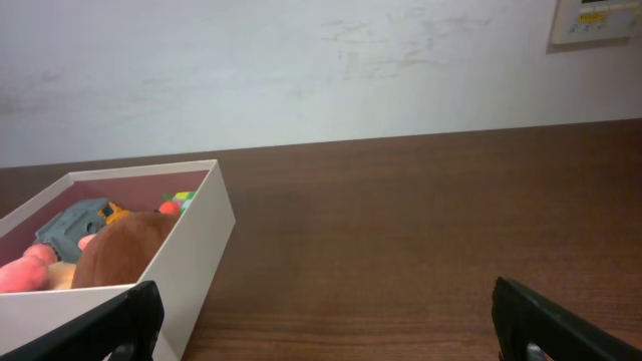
<question>Give me the range from the camera to pixel <427, 189>. Measure in m.</question>
<answer>0.449 meters</answer>
<question>camera to pixel <152, 95> distance pls
Measure in m.</question>
<answer>0.606 meters</answer>
<question>Pixel <360, 288> — depth, in m?</question>
<answer>0.311 meters</answer>
